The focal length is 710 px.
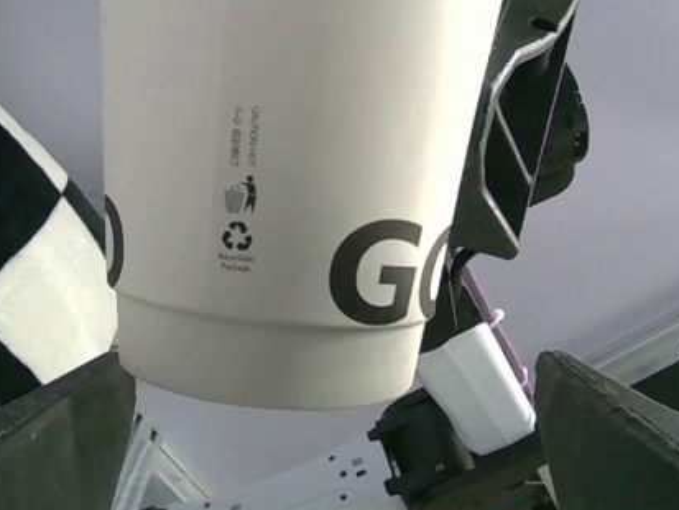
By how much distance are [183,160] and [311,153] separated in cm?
2.0

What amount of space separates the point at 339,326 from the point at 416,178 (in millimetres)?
28

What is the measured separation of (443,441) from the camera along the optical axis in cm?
50.8

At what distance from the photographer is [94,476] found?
0.402ft

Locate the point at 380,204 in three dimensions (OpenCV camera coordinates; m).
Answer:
(0.007, -0.008, 0.115)

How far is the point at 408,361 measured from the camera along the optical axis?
13.3cm

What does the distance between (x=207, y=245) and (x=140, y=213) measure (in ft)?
0.046

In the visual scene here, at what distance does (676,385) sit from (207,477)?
68.5 cm

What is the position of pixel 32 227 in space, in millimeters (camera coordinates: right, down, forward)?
(-255, -22, 587)

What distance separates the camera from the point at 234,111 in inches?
4.27

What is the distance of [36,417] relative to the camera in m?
0.103

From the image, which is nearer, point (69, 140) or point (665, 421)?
point (665, 421)

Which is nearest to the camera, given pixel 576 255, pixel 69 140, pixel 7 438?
pixel 7 438

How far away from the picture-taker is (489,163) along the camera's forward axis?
7.87 inches

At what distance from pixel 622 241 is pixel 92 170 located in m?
0.638

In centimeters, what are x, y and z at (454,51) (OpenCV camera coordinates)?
(1.9, -3.3, 11.6)

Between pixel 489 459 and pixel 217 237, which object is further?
pixel 489 459

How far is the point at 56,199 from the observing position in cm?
63.5

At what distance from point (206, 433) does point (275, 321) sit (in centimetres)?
86.0

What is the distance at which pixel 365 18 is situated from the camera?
4.19 inches

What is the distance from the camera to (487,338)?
42.6cm

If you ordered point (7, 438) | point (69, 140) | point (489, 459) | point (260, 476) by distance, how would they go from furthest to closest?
point (260, 476) > point (69, 140) > point (489, 459) > point (7, 438)

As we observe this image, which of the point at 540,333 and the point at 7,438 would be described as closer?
the point at 7,438
